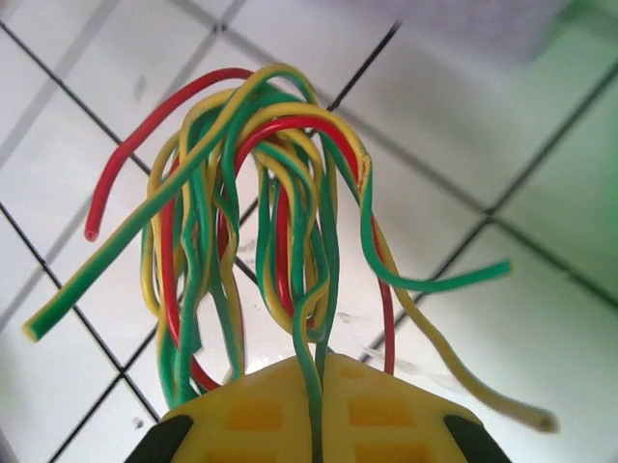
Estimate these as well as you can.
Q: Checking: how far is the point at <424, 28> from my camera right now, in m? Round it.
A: Approx. 0.20 m
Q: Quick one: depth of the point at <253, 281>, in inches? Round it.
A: Approx. 8 in
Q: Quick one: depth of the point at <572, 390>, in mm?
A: Approx. 157 mm
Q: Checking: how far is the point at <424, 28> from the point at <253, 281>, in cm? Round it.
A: Approx. 16 cm
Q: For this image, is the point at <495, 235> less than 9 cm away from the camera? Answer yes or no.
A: No
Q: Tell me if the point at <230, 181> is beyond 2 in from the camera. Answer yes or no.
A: Yes
